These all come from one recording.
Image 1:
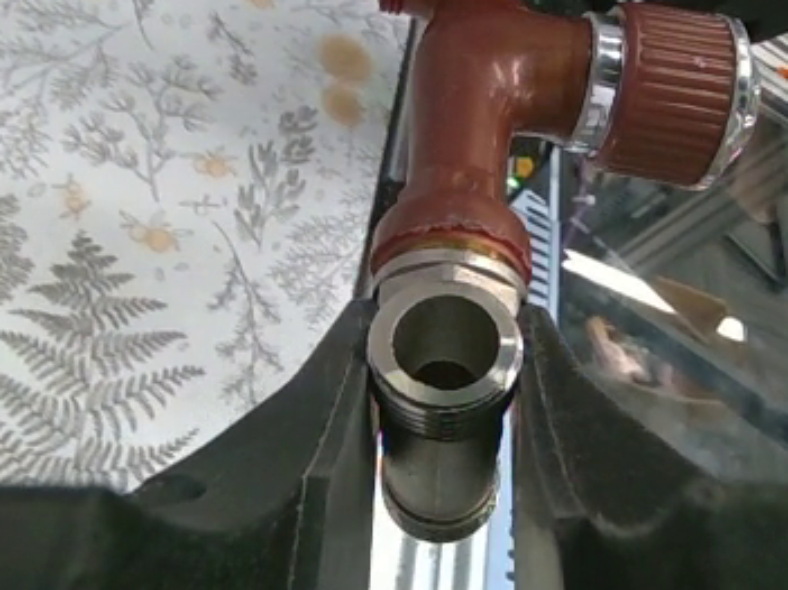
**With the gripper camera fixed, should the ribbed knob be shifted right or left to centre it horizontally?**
Left.

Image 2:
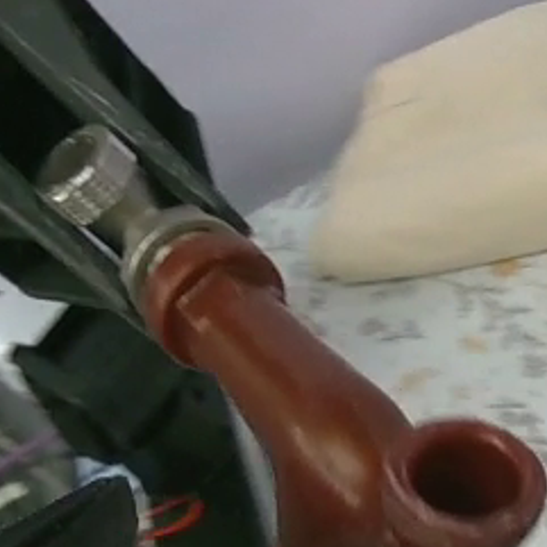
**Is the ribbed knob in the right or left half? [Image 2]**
Left.

